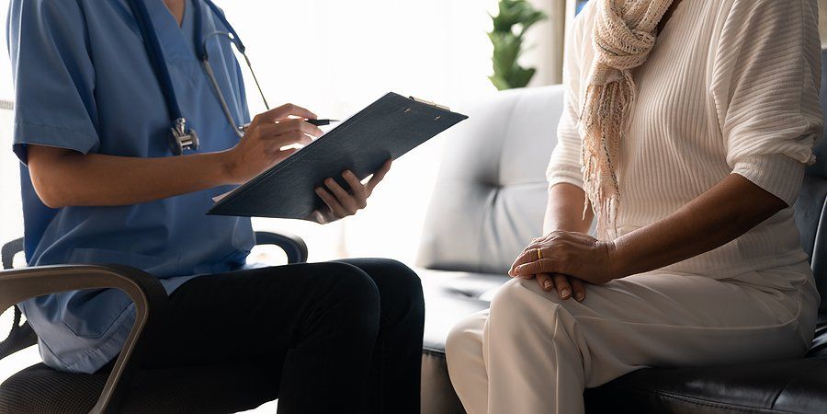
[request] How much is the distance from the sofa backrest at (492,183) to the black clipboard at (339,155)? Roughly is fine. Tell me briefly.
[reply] Around 3 feet, point to point.
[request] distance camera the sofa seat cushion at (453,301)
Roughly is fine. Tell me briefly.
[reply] 6 feet.
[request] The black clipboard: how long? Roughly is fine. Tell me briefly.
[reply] I'd say 1 foot.
